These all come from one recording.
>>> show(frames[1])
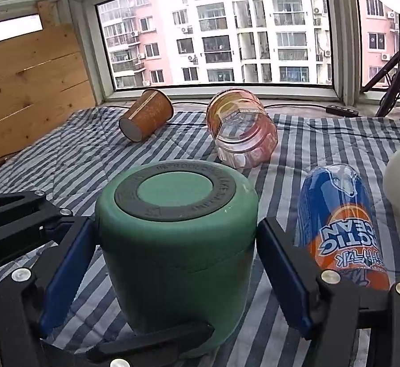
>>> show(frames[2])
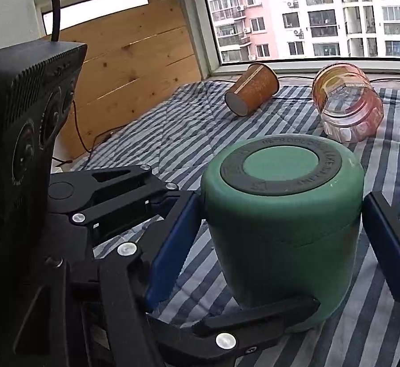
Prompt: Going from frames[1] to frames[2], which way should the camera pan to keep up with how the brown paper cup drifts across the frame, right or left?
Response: Right.

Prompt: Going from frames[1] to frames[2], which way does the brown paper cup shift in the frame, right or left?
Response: Right.

